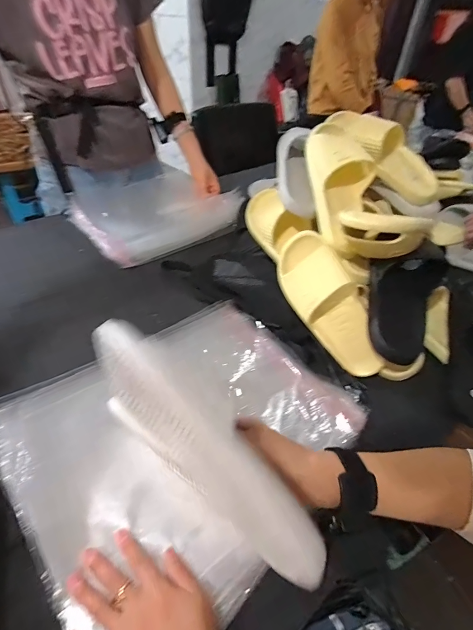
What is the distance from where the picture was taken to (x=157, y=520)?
14.78 inches

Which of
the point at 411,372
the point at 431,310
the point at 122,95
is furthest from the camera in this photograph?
the point at 122,95

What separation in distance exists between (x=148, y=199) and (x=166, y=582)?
97.5 cm

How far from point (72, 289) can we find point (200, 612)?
0.607 metres

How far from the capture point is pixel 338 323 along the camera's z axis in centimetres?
53.0

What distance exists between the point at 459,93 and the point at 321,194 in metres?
2.344

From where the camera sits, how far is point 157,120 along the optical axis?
978 millimetres

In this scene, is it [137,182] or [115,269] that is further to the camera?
[137,182]

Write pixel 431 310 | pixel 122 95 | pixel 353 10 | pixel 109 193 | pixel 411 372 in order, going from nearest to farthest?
pixel 411 372 → pixel 431 310 → pixel 122 95 → pixel 109 193 → pixel 353 10

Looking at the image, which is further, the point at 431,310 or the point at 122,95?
the point at 122,95

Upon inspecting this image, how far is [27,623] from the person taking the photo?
332 millimetres

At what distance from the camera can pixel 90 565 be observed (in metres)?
0.332

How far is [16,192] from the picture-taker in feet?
7.062

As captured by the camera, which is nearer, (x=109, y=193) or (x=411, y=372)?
(x=411, y=372)

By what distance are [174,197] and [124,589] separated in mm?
986

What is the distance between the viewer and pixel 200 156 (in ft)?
3.196

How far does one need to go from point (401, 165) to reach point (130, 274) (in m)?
0.614

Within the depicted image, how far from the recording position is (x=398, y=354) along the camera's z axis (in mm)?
467

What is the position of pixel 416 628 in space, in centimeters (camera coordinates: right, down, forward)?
(31.1, 54.4, 56.9)

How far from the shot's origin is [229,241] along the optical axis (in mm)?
860

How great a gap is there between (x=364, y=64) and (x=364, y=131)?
1.285 metres

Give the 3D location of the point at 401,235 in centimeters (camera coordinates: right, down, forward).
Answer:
(21.9, -10.5, 43.6)

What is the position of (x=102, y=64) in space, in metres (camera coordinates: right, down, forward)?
(-0.308, -0.576, 0.755)
